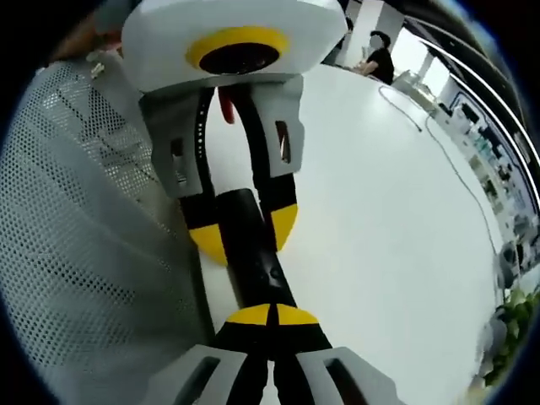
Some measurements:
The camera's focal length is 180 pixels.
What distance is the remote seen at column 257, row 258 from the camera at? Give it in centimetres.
roughly 14.3 centimetres
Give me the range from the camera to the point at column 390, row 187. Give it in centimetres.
roughly 21.7 centimetres
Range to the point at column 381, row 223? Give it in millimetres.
roughly 187 millimetres
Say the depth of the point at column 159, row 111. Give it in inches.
roughly 2.7 inches
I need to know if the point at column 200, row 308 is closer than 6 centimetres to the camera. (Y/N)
N
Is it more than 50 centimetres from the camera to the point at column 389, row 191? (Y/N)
N
